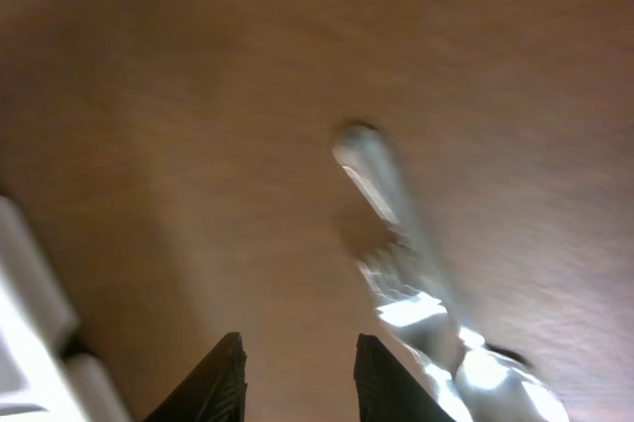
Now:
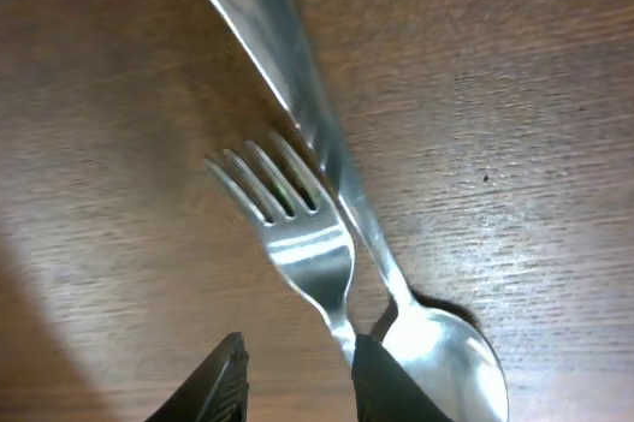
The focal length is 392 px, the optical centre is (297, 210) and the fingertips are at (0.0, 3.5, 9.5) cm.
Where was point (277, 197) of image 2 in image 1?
[393, 281]
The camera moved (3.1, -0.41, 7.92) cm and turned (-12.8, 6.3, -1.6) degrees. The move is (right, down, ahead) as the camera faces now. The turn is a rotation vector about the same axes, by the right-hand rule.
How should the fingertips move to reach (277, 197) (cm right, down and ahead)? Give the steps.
Same point in image 1: (393, 281)
Lens distortion: small
Corrected for the turn = (393, 281) rotated by (12.8, -6.3, 1.6) degrees = (346, 194)
Disparity in x = 346 - 277 = 69 px
Pixels from centre = 346 - 297 = 49 px
Depth = (focal length * move right - pixels from centre * move ahead) / disparity = (392 * 3.1 - 49 * 7.92) / 69 = (1215.2 - 388.08) / 69 = 827.12 / 69 = 12.0 cm
Right of the camera = (x - centre x) * depth / focal length = (277 - 297) * 12.0 / 392 = -0.6 cm
Down from the camera = (y - centre y) * depth / focal length = (197 - 210) * 12.0 / 392 = -0.4 cm
Offset = (right, down, depth) - fingertips = (-0.6, -0.4, 12.0) - (0.0, 3.5, 9.5) = (-0.6, -3.9, 2.5) cm
Is that point where the fingertips would close? no
